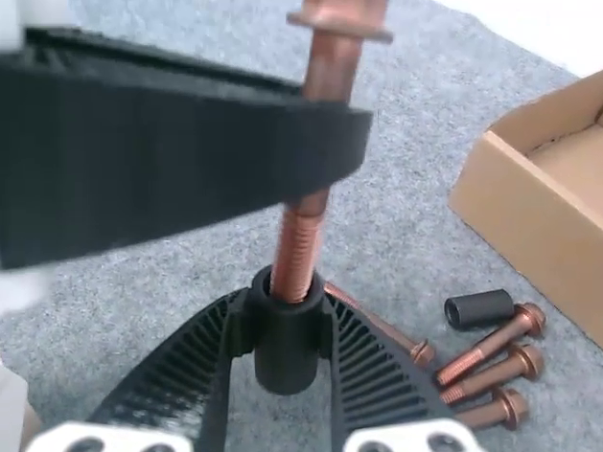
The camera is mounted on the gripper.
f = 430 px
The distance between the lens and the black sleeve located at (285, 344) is 12.0 cm.
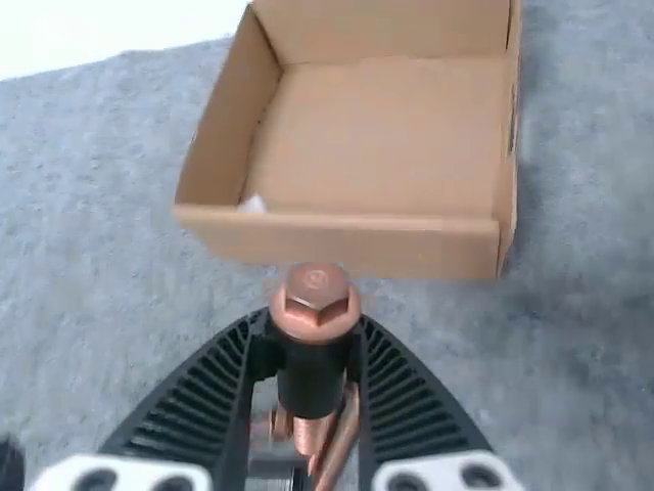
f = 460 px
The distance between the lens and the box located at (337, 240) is 25.2 cm.
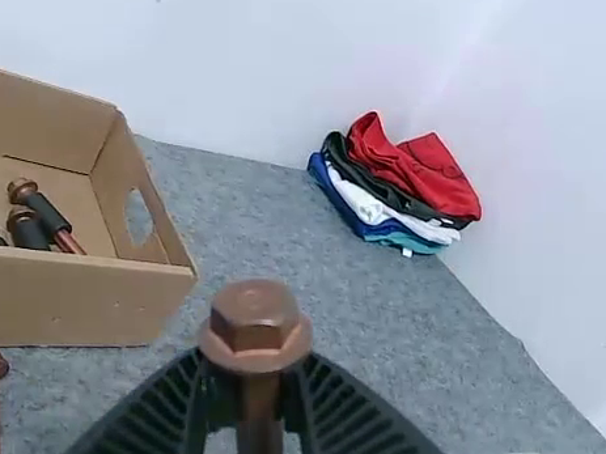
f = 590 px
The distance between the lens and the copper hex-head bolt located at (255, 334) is 11.3 cm.
